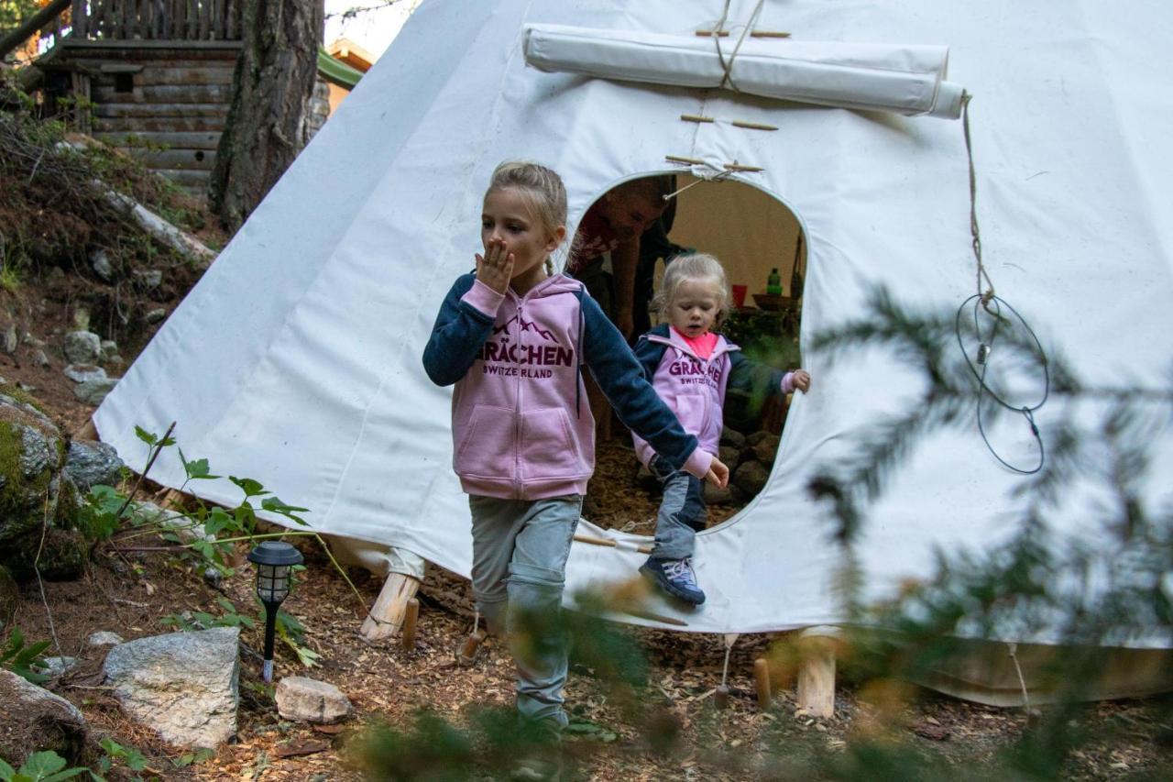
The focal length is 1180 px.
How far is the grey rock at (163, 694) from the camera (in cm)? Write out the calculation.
Edges: (105, 683), (239, 683)
True size ≈ 31.5 cm
Apparent size = 239 - 105 = 134 px
Distance from the camera = focal length × true size / apparent size = 1180 × 31.5 / 134 = 277.4 cm
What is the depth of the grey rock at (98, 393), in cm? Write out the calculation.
Edges: (74, 386), (117, 383)
True size ≈ 20.7 cm
Apparent size = √((117 - 74)² + (386 - 383)²) = 43 px
Distance from the camera = focal length × true size / apparent size = 1180 × 20.7 / 43 = 568.0 cm
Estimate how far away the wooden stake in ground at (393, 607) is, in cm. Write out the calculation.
Edges: (404, 574), (374, 643)
True size ≈ 23.1 cm
Apparent size = √((404 - 374)² + (643 - 574)²) = 75 px
Distance from the camera = focal length × true size / apparent size = 1180 × 23.1 / 75 = 363.4 cm
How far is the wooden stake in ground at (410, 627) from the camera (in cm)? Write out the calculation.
Edges: (413, 597), (406, 651)
True size ≈ 16.4 cm
Apparent size = √((413 - 406)² + (651 - 597)²) = 54 px
Distance from the camera = focal length × true size / apparent size = 1180 × 16.4 / 54 = 358.4 cm
